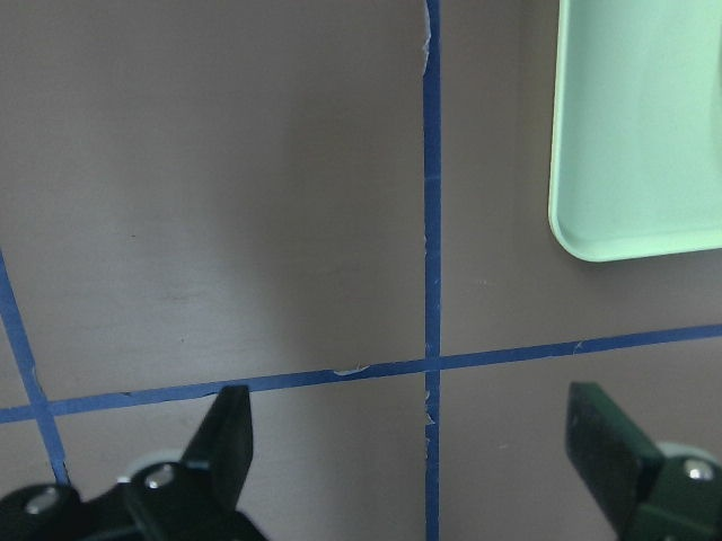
Which one is closer up, pixel (371, 471) or pixel (69, 56)? Tell me briefly.
The nearer one is pixel (69, 56).

Range to pixel (583, 89)? Tell me briefly.
Estimated at 29.0 cm.

How far back from the lens is pixel (640, 151)? Tell me briefly.
About 30.7 cm from the camera.

Where along the depth axis is pixel (358, 407), counting from the camera? Tell me briefly.
It's roughly 34.0 cm from the lens.

From this vantage point, how far off is pixel (164, 78)? Tell me briefly.
Roughly 26.0 cm from the viewpoint.

Pixel (143, 162) is how far from the camera? Tell me briefly.
It's 27.2 cm away.

If I drew a straight line from pixel (69, 56) to pixel (371, 471), how long would it be? Tell me briefly.
I get 30.1 cm.

